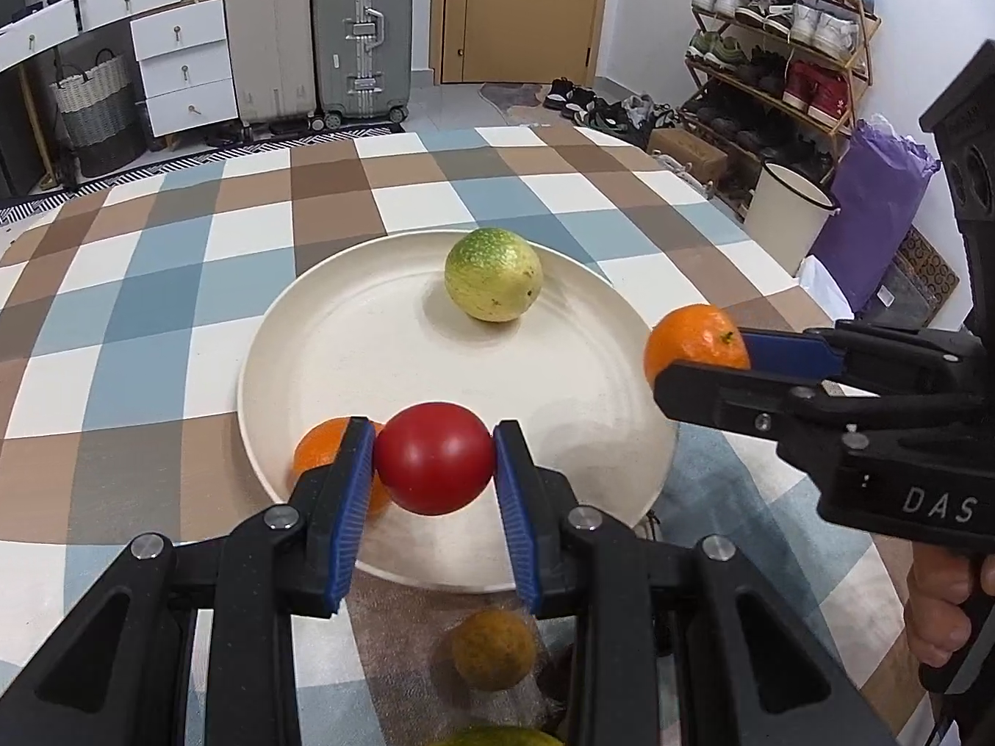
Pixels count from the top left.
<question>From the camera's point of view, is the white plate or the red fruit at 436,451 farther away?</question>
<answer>The white plate, I'd say.</answer>
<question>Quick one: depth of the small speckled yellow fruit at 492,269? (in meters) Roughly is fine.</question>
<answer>I'd estimate 0.27 meters.</answer>
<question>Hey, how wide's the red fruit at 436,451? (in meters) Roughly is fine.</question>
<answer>0.03 meters, roughly.</answer>
